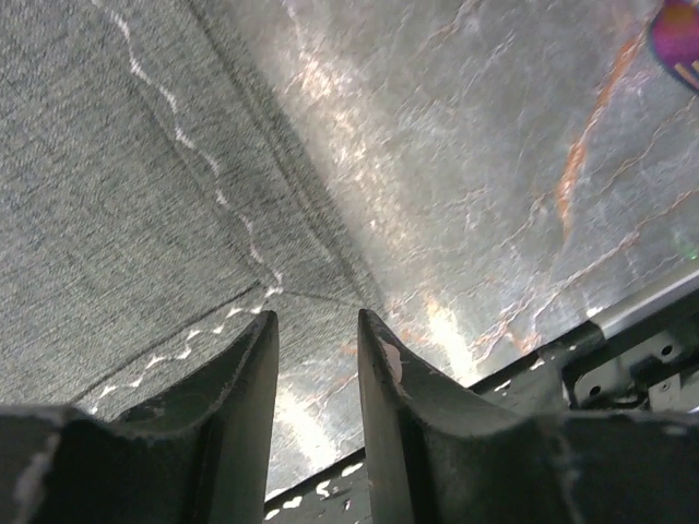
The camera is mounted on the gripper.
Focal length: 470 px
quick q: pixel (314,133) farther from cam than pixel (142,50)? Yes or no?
Yes

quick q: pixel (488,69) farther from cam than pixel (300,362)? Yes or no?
No

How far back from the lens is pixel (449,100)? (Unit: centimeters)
16.7 centimetres.

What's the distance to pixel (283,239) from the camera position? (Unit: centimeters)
17.2 centimetres.

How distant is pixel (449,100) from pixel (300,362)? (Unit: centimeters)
Approximately 11.7 centimetres.

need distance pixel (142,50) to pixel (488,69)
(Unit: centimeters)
Roughly 11.4 centimetres.

